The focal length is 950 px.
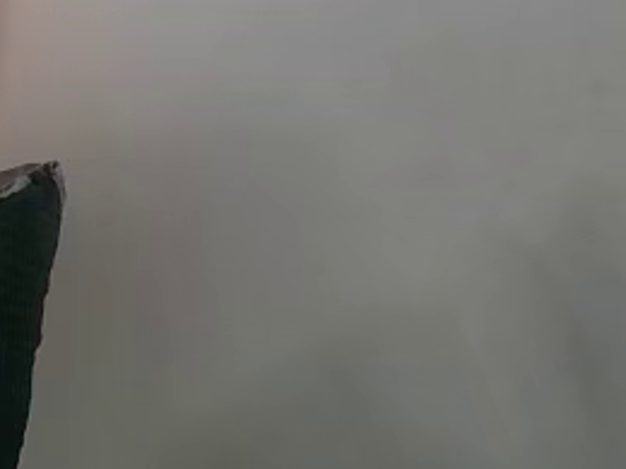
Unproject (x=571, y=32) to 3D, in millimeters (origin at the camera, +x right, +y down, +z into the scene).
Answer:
(42, -32, 150)

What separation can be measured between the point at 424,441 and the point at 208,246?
0.041 meters

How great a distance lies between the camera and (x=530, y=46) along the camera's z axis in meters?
0.150

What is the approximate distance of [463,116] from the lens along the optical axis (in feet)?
0.476

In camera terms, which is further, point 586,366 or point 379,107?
point 379,107

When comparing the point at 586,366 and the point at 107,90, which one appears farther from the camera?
the point at 107,90

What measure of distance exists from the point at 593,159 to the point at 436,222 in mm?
25

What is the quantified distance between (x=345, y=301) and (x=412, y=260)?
0.036ft

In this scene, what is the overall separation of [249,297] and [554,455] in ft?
0.145

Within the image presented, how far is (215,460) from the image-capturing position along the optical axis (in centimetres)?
12.0

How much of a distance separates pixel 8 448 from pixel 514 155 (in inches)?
3.31

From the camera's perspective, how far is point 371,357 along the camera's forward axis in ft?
0.418

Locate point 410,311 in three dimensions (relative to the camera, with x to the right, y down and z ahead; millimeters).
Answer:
(13, 10, 130)

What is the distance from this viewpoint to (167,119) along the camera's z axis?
152mm

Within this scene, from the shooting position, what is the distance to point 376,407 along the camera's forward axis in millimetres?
124

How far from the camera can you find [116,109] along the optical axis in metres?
0.154

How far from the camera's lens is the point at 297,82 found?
0.153 m

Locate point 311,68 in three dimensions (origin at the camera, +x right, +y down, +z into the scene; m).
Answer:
(0.000, -0.027, 0.154)

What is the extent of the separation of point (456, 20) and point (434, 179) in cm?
3.2

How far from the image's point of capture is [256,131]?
14.9 centimetres
